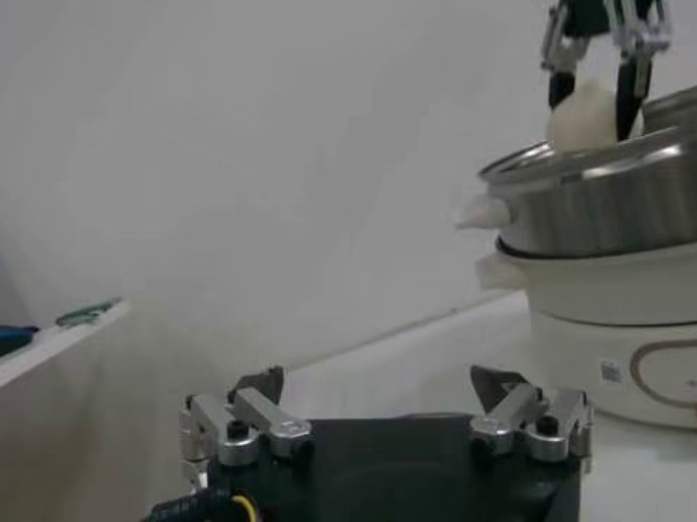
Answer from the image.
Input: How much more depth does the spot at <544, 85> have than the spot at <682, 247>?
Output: 39.6 cm
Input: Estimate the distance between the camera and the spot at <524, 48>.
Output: 67.6 cm
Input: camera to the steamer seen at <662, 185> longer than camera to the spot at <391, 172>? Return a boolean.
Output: false
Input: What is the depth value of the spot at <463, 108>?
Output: 69.8 cm
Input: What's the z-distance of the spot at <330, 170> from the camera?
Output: 72.7 cm
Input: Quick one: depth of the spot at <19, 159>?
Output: 74.1 cm
